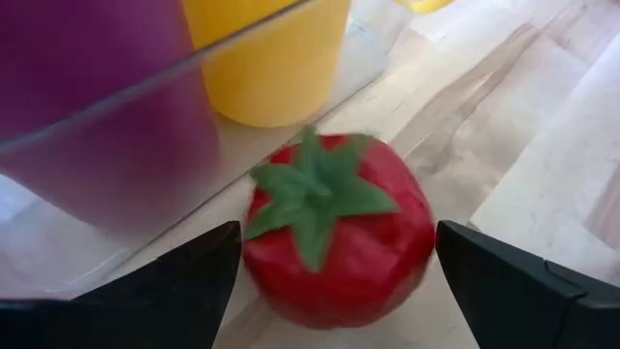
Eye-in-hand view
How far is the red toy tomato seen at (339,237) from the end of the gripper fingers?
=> 2.8 centimeters in a straight line.
